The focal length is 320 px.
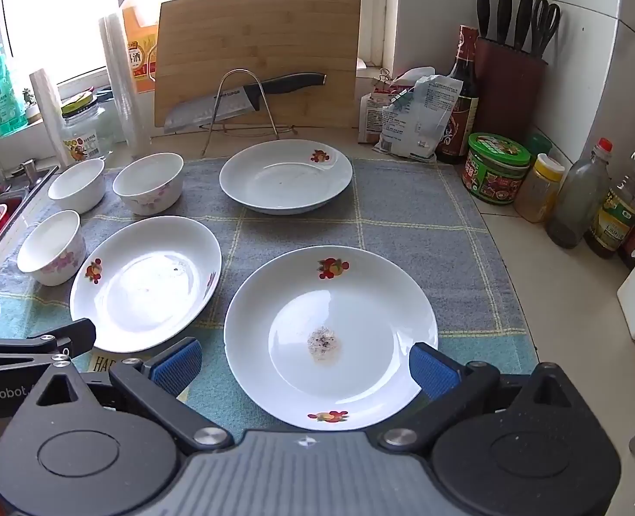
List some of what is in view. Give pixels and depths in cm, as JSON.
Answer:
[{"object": "knife block", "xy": [508, 88], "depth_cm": 40.6}]

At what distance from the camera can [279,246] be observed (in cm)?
36.9

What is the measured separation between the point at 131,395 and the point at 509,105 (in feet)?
1.946

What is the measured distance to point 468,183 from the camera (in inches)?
17.89

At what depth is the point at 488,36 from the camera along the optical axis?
0.408m

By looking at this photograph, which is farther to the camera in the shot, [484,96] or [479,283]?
[484,96]

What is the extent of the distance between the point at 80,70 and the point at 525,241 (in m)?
1.064

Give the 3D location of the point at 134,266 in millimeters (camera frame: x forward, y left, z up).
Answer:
(337, 216, -9)

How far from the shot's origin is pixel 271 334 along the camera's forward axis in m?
0.284

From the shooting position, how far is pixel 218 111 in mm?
480

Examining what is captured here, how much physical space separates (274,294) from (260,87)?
32.9cm

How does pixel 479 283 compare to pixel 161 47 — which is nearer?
pixel 479 283

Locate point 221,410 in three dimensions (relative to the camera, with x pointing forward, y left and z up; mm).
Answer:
(239, 79, -127)

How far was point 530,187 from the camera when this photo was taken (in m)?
0.398

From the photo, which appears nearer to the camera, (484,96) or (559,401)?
(559,401)

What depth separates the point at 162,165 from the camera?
0.430 meters

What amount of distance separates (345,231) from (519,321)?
0.756 feet

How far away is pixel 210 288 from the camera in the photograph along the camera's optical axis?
0.293 metres
